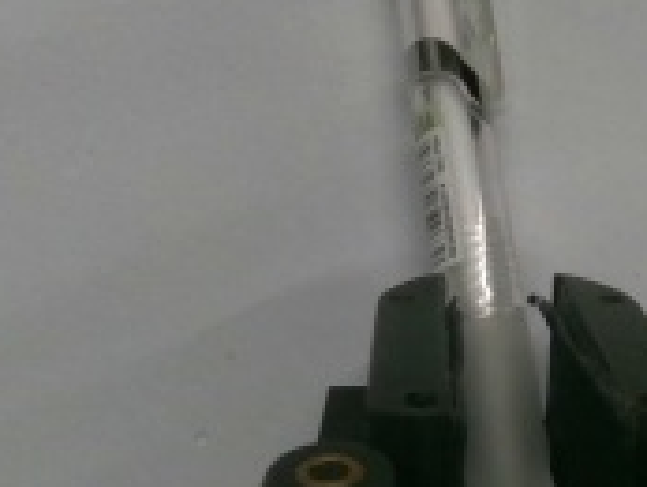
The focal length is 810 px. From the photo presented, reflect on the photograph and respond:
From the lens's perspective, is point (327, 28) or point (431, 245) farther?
point (327, 28)

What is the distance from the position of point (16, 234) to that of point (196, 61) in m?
0.038

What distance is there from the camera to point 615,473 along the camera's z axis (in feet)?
0.233

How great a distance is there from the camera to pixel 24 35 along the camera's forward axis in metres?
0.137

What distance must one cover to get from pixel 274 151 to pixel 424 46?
2.7cm

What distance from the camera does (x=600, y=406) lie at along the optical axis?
7.3 cm

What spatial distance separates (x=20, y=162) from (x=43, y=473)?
1.85 inches

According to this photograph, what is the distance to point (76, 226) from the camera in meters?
0.124

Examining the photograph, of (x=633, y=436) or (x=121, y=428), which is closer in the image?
(x=633, y=436)

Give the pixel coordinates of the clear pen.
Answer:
(473, 252)

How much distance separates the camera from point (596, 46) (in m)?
0.130

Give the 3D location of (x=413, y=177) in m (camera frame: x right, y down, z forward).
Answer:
(0.014, -0.010, 0.123)

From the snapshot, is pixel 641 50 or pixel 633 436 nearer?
pixel 633 436

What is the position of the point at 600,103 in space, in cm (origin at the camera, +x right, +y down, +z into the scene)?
(4.4, -2.2, 12.6)

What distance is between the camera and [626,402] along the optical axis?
0.227 feet

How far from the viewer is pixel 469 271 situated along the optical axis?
0.311 feet

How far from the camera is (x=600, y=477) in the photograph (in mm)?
74

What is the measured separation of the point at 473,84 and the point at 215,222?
0.043m
